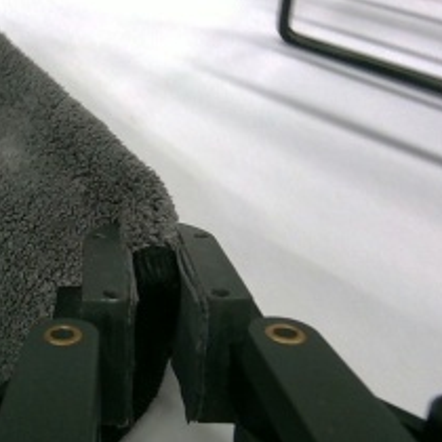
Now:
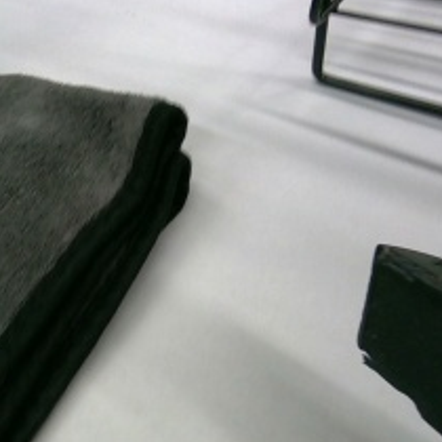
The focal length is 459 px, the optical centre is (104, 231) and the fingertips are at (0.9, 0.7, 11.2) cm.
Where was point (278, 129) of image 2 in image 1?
[239, 100]
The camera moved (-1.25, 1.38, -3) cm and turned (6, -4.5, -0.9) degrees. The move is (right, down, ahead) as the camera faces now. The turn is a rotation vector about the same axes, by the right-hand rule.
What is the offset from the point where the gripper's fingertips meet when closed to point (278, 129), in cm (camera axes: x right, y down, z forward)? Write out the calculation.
In image 1: (239, 100)
Lens distortion: small
Corrected for the turn = (239, 100) rotated by (-6, 4.5, 0.9) degrees = (277, 150)
Shift in y = 150 - 129 = 21 px
Pixels from centre = 150 - 231 = -81 px
Depth = (focal length * move down - pixels from centre * move ahead) / shift = (459 * 1.38 - (-81) * (-3)) / 21 = (633.42 - 243) / 21 = 390.42 / 21 = 18.6 cm
Right of the camera = (x - centre x) * depth / focal length = (278 - 104) * 18.6 / 459 = 7.1 cm
Down from the camera = (y - centre y) * depth / focal length = (129 - 231) * 18.6 / 459 = -4.1 cm
Offset = (right, down, depth) - fingertips = (7.1, -4.1, 18.6) - (0.9, 0.7, 11.2) = (6.2, -4.8, 7.4) cm
Is that point where the fingertips would close? no
